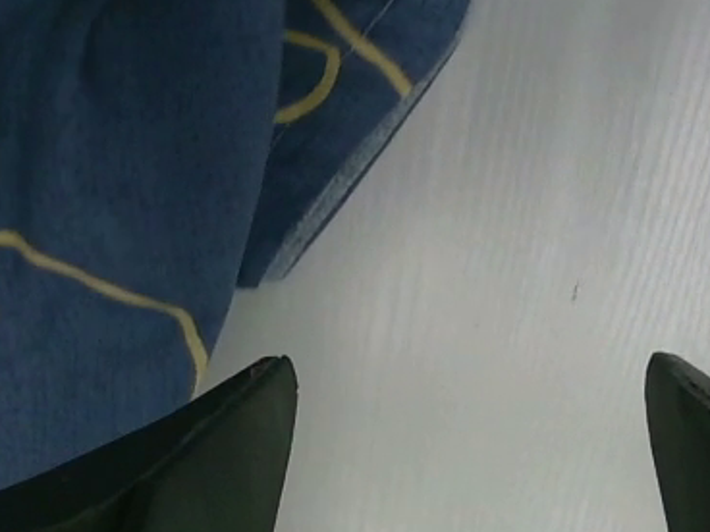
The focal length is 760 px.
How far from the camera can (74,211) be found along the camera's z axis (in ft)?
0.635

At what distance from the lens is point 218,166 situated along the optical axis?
191mm

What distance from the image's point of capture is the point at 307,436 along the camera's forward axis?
258mm

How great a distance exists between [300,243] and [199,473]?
0.130 m

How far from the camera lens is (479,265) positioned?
229mm

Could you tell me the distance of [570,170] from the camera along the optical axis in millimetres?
215

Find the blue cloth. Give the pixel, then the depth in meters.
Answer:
[31, 105], 0.182 meters

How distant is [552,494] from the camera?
10.37 inches

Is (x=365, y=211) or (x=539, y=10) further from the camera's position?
(x=365, y=211)

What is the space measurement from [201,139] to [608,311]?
0.436 ft

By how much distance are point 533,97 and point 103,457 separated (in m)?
0.153

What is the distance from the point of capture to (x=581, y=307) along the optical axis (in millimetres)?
232

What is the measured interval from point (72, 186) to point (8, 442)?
109 mm

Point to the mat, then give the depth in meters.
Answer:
(31,47), 0.175 meters

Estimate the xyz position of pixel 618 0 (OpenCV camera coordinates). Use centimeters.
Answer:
(7.1, -7.2, 19.6)

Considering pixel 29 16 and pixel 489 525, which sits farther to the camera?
pixel 489 525

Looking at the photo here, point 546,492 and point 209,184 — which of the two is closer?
point 209,184

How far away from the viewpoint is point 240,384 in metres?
0.131

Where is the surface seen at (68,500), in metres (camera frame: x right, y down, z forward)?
(-0.030, 0.025, 0.084)
